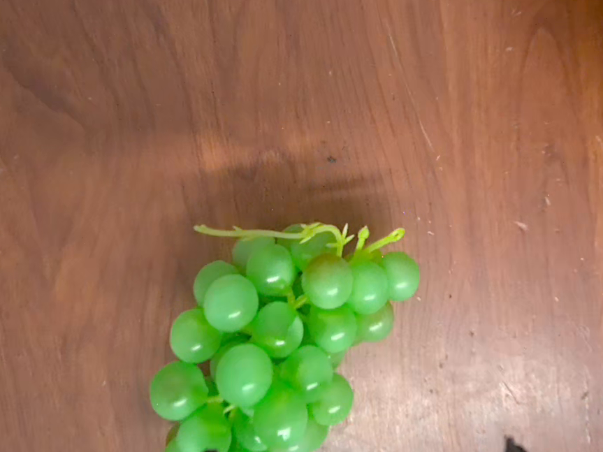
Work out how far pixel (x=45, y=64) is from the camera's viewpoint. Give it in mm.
Around 212 mm
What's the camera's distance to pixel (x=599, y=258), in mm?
Around 219 mm
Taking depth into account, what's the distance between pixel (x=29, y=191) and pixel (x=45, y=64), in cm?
Around 5.1 cm
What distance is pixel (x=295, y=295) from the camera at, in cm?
Around 18.5 cm
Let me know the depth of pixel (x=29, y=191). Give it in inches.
Around 8.6 in
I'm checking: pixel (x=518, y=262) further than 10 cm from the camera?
Yes
